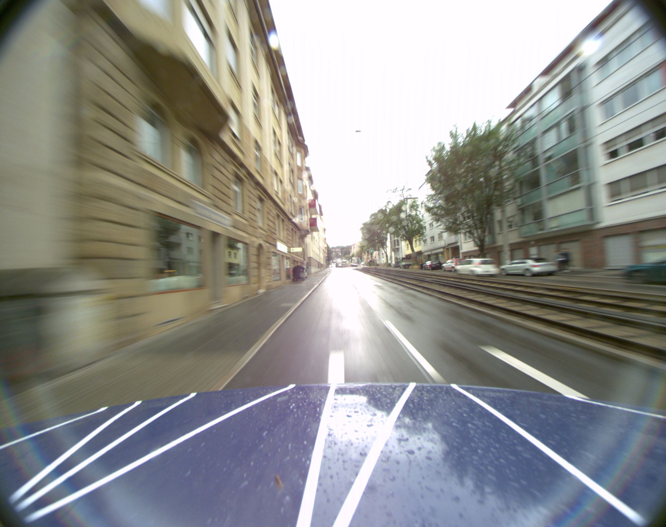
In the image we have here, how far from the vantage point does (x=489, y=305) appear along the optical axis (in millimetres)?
9041

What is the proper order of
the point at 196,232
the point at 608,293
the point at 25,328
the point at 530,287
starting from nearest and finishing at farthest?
the point at 25,328 < the point at 196,232 < the point at 608,293 < the point at 530,287

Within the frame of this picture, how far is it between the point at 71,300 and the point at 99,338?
32.5 inches

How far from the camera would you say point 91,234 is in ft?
13.5

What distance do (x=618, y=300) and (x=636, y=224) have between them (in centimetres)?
1202

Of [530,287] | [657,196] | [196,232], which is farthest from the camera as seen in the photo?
[657,196]

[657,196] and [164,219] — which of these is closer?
[164,219]

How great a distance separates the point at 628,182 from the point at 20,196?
88.6 ft

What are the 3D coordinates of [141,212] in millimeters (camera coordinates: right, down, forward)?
(-4264, -1171, 5177)

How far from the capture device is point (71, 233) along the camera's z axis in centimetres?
412

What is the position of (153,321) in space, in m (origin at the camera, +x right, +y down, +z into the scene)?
(-4.13, 1.27, 5.32)

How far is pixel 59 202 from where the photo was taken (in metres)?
4.14

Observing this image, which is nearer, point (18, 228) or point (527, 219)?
point (18, 228)

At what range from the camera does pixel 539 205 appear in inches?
862

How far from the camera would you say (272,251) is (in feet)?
49.4

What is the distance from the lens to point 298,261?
2451 centimetres

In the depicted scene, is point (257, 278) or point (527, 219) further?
point (527, 219)

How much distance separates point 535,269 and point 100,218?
893 inches

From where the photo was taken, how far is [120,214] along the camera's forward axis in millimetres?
4700

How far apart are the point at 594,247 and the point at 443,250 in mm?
24267

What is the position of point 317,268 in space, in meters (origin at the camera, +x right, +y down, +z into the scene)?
(-3.14, 0.50, 42.89)

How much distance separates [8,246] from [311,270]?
104ft

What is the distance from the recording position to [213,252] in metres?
8.56
